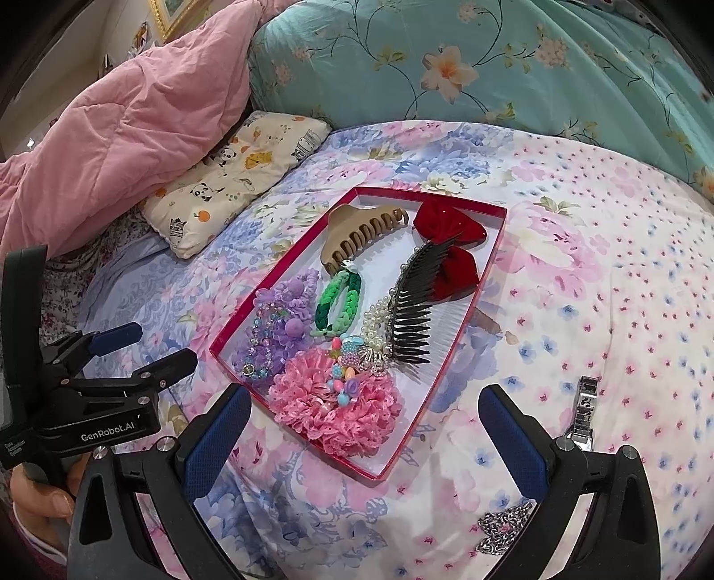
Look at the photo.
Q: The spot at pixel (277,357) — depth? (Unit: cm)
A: From the lens, the spot at pixel (277,357) is about 22.7 centimetres away.
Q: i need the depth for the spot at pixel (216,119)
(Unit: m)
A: The spot at pixel (216,119) appears at a camera distance of 0.444 metres.
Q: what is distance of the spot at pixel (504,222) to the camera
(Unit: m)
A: Along the camera's viewing axis, the spot at pixel (504,222) is 0.246 metres out.
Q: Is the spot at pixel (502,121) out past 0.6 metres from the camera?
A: no
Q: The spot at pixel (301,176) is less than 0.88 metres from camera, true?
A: yes
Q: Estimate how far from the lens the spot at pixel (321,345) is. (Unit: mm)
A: The spot at pixel (321,345) lies at roughly 251 millimetres from the camera.
